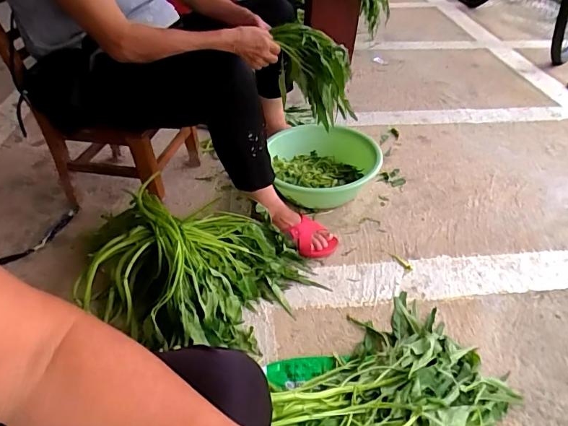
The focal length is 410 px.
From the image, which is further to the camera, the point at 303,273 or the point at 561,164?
the point at 561,164

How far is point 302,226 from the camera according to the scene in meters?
1.07

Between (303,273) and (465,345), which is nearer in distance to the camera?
(465,345)

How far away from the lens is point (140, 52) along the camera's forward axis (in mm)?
877

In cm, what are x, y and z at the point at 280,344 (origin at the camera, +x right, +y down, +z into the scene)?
(-0.6, 27.9, 88.2)

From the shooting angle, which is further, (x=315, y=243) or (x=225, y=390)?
(x=315, y=243)

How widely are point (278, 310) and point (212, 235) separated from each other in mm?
236

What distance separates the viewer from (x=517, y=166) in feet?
4.35

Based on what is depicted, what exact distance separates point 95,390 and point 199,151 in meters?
1.18

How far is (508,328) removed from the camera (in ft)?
2.90

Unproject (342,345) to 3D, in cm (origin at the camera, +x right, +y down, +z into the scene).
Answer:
(12.5, 28.1, 86.9)

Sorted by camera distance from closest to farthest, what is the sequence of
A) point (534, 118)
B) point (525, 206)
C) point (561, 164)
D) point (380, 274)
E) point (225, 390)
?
point (225, 390)
point (380, 274)
point (525, 206)
point (561, 164)
point (534, 118)

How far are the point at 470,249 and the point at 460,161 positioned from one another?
406mm

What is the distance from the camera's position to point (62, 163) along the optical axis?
119.0cm

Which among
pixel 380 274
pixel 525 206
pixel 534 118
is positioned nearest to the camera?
pixel 380 274

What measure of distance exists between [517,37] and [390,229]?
1755 mm

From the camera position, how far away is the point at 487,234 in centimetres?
109.0

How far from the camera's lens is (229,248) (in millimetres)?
973

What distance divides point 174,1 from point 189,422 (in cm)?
124.3

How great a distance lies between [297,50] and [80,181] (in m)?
0.77

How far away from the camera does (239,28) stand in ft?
3.11

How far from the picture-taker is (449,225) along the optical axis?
3.645 feet

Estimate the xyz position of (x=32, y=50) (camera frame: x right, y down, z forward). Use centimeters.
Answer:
(-57.5, -37.2, 99.3)
